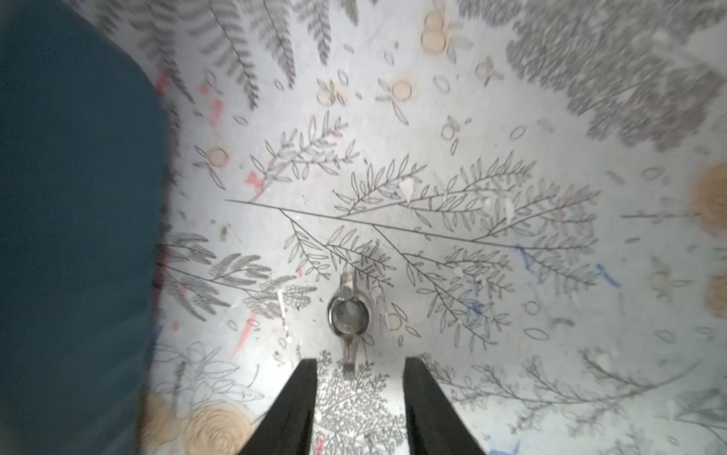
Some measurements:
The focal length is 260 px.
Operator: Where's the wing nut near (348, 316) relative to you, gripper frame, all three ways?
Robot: 0.6 cm left, then 0.5 cm up, then 2.2 cm forward
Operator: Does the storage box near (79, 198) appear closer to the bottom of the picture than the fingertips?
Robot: no
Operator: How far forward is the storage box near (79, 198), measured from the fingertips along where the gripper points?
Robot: 0.5 cm
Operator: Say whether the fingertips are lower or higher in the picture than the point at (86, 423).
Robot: higher
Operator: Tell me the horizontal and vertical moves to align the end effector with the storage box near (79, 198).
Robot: 8.0 cm left, then 6.2 cm up
